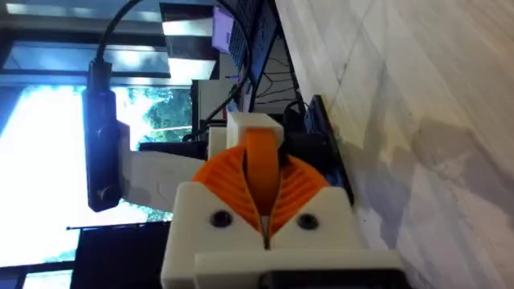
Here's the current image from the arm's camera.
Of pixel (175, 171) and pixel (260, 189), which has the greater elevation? pixel (175, 171)
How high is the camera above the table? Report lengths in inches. 7.7
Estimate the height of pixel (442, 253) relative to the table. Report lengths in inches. 0.0
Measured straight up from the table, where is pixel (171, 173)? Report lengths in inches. 8.9
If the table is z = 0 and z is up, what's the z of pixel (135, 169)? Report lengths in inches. 10.3
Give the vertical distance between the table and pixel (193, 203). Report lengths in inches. 7.8
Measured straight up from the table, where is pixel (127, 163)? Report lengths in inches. 10.6
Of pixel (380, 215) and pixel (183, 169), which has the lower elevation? pixel (380, 215)
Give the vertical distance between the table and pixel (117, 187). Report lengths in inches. 11.1
